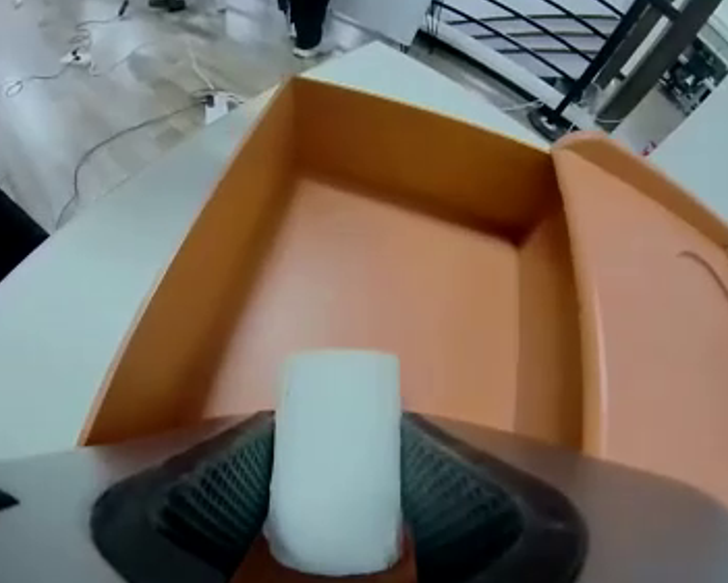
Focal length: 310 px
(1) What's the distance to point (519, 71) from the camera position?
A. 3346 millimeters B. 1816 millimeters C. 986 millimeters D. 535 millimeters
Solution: B
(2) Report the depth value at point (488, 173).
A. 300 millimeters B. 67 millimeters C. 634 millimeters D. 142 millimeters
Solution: D
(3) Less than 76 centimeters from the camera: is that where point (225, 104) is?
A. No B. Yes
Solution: A
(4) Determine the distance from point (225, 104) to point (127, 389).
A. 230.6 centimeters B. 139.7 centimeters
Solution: B
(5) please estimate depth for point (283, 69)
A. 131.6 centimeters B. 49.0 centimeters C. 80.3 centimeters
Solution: A
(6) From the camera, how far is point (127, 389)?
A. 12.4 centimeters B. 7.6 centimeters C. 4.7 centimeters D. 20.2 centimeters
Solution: B
